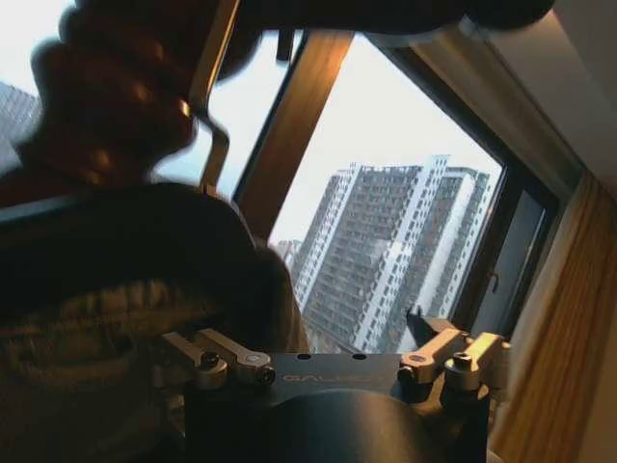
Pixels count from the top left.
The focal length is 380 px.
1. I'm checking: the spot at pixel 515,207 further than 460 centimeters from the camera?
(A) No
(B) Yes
A
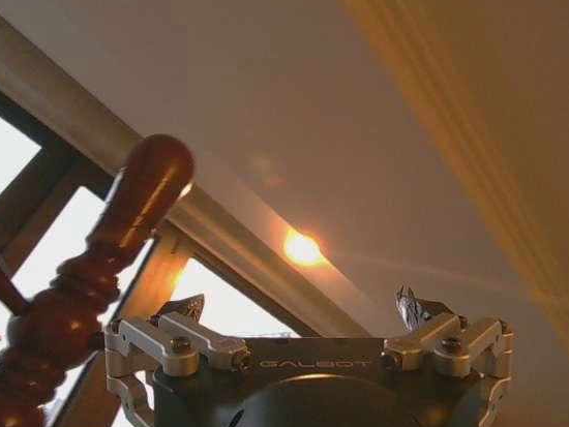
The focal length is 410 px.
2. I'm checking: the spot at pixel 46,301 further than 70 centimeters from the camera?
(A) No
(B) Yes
A
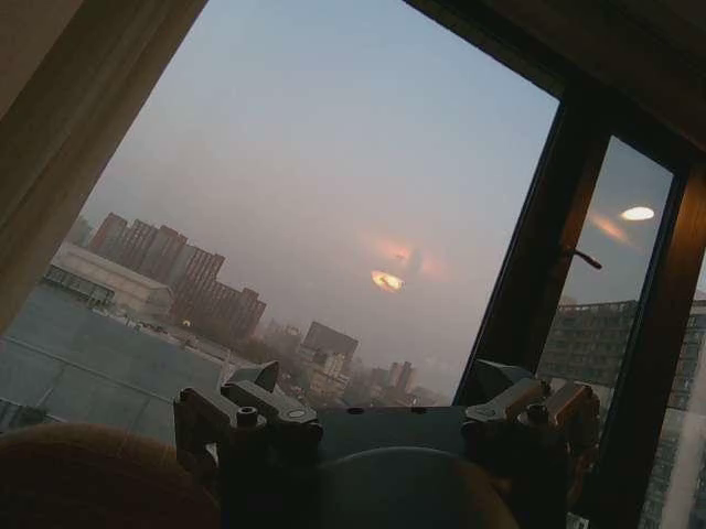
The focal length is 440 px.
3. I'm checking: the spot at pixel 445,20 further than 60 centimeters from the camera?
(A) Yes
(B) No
A
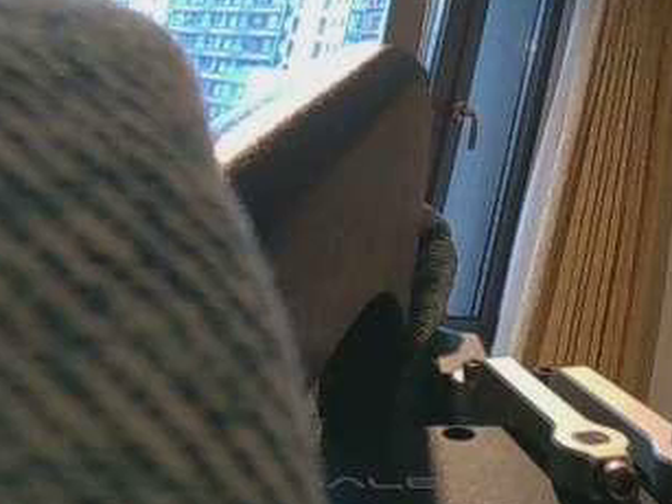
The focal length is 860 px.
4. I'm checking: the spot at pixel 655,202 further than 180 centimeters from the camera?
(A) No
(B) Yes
B
